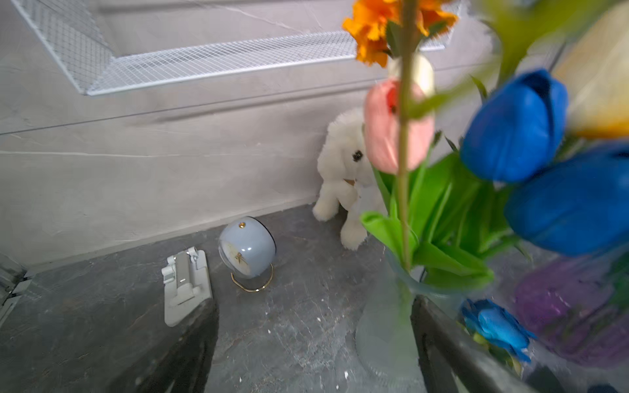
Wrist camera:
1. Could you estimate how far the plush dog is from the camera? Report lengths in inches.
approximately 13.9 inches
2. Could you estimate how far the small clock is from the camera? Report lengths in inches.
approximately 12.5 inches
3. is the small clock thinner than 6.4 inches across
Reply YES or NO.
YES
